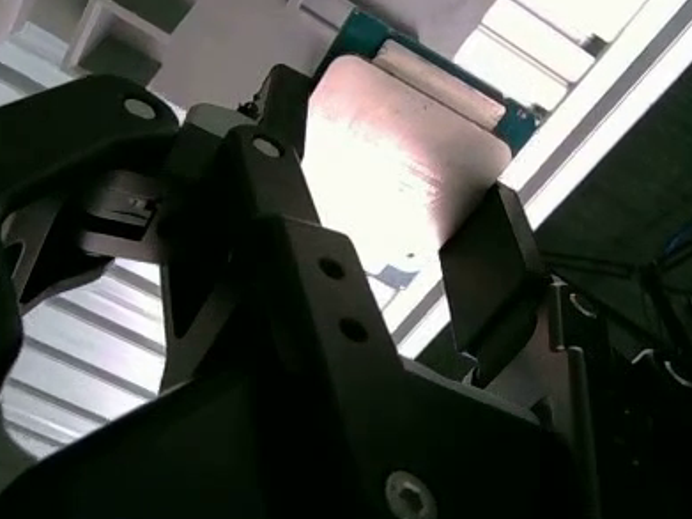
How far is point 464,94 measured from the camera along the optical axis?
14.0 centimetres

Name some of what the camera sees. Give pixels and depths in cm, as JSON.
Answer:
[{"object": "cpu", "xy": [395, 153], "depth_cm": 14.8}]

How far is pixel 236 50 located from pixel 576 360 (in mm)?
245

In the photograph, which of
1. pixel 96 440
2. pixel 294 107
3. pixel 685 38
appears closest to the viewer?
pixel 96 440

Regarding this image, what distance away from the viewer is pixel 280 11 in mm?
296

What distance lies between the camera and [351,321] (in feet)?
0.273

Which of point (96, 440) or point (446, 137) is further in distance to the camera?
point (446, 137)

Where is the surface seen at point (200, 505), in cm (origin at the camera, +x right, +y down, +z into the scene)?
(-1.3, 2.2, 6.6)

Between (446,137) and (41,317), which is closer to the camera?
(446,137)

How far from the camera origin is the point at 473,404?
9.0cm

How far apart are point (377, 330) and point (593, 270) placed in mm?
1342

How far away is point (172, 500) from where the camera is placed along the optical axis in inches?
2.55

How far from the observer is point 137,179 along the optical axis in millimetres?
106

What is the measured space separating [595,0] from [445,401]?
0.859 feet

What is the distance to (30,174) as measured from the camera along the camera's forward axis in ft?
0.282

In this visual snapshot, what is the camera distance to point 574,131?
0.331 m

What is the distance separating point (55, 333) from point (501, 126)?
0.351 meters

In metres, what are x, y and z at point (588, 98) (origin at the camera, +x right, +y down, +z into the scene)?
(0.113, -0.075, 0.321)
